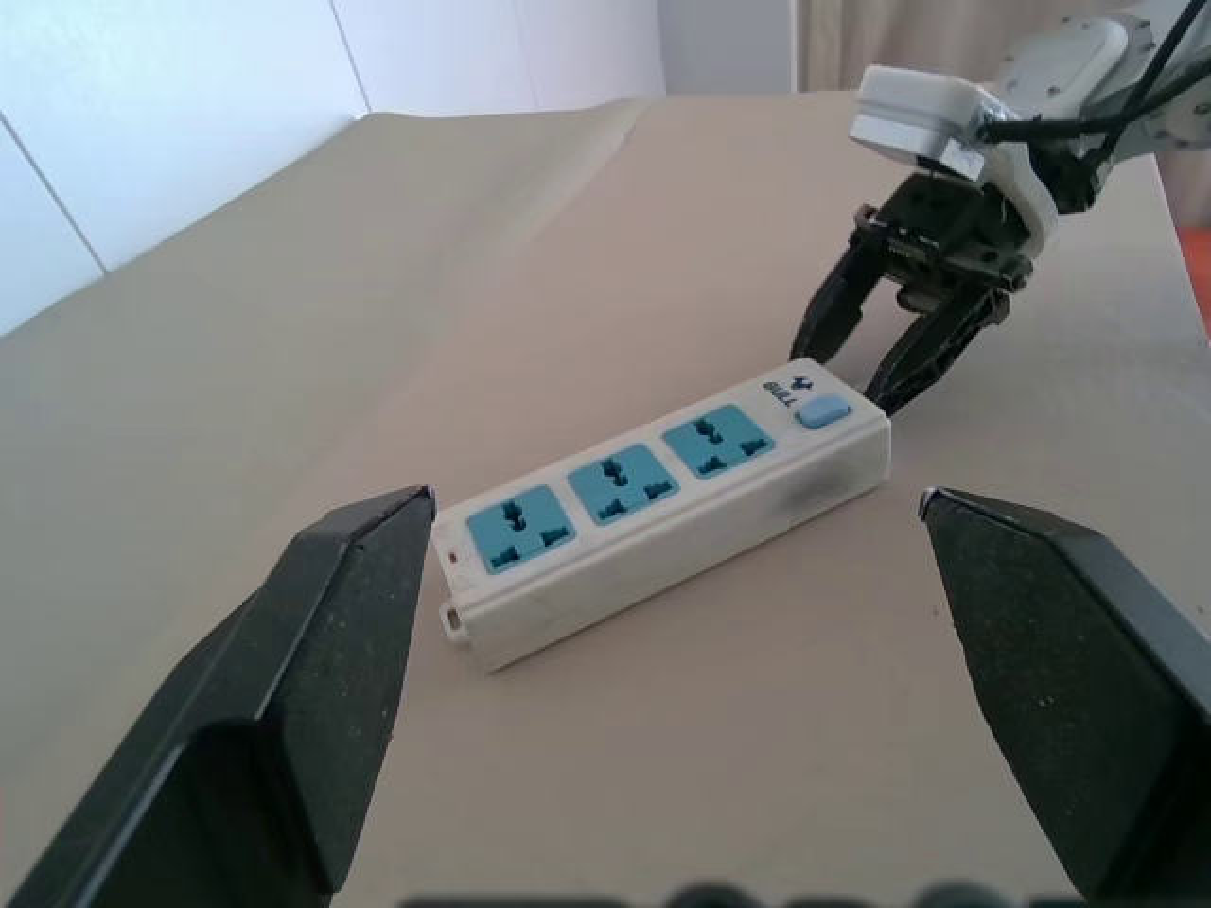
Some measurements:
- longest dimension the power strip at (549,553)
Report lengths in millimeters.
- 179 mm
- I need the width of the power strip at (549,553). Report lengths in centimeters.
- 6.2 cm
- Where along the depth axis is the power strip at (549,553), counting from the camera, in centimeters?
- 26.3 cm
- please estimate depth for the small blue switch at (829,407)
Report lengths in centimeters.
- 29.2 cm
